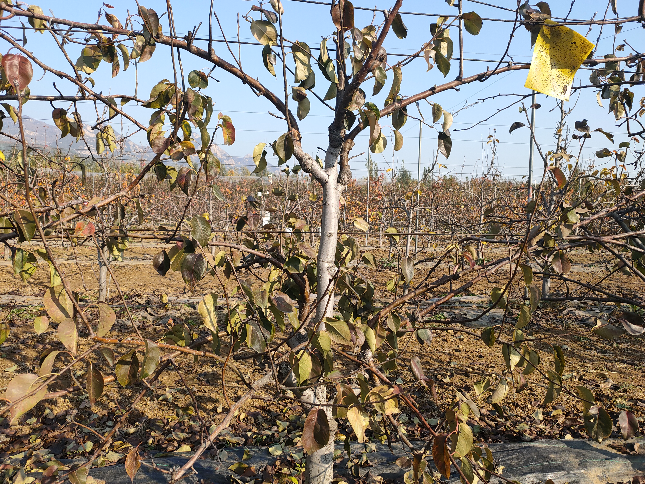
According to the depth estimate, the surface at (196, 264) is 6.2 feet from the camera.
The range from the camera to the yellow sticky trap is 5.1 feet.
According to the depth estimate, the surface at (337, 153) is 7.3 feet from the camera.
